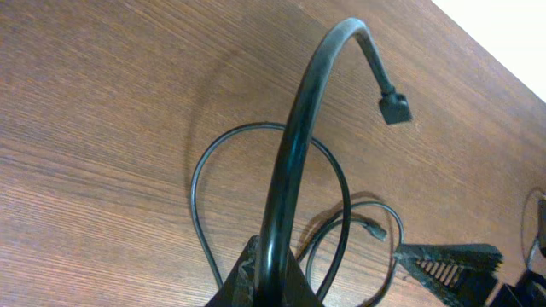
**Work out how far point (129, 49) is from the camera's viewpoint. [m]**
Roughly 0.255 m

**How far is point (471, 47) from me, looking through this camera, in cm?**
Roughly 46.5 cm

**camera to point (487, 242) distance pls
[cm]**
Roughly 47.2 cm

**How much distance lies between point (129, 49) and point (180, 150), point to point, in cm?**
Roughly 10.4 cm

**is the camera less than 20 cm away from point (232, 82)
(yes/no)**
No

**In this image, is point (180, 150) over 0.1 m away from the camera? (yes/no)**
Yes

